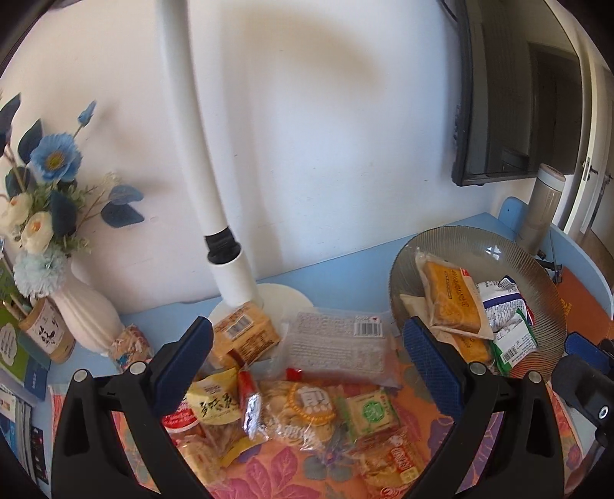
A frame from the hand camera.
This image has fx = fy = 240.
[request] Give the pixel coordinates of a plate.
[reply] (461, 234)
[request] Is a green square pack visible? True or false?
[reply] true
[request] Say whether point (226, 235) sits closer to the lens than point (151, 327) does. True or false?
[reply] true
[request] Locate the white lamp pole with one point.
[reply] (200, 154)
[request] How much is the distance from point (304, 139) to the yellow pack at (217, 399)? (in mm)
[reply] 298
